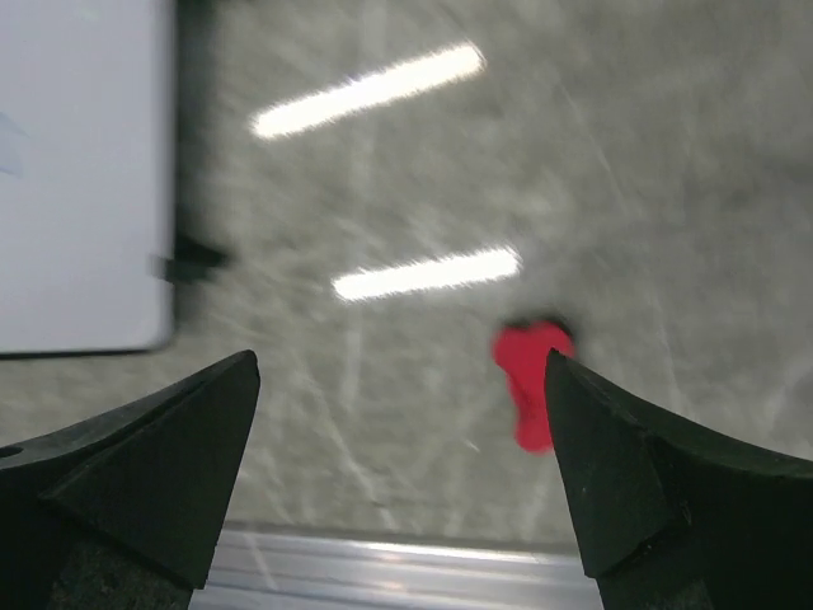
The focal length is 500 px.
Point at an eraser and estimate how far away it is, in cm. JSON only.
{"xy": [532, 383], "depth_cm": 25.4}
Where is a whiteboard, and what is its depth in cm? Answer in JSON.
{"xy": [78, 178], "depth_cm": 25.5}
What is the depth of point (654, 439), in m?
0.08
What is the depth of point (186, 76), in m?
0.27
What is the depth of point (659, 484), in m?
0.08
